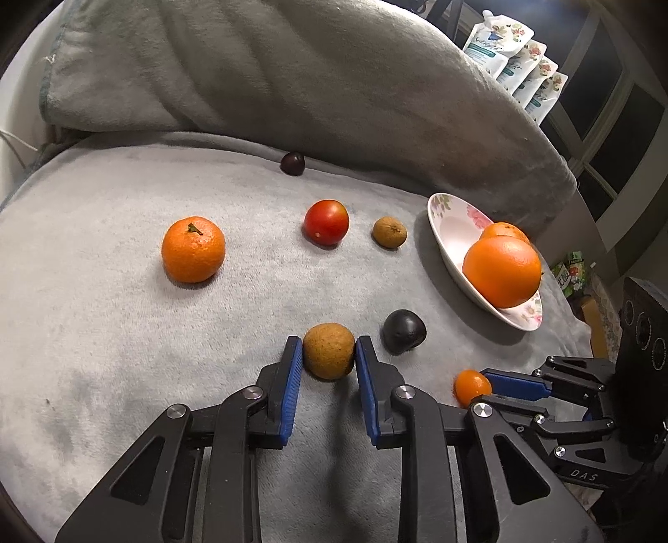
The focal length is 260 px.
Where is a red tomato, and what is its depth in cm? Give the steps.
Position in the image: (326, 222)
Endpoints: (315, 245), (337, 201)
Span in pixels = sqrt((337 - 315)**2 + (245 - 201)**2) = 49 px
Real span ~ 3.5 cm
Depth = focal length * real span / span in pixels = 260 * 3.5 / 49 = 18.6 cm
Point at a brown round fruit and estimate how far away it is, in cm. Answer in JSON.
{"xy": [329, 355], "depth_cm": 11.5}
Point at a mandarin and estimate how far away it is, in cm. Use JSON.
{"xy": [193, 249], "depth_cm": 11.5}
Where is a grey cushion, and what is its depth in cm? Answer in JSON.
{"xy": [292, 71], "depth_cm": 16.5}
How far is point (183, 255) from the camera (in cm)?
11.3
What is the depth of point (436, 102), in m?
0.20
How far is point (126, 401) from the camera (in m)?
0.08
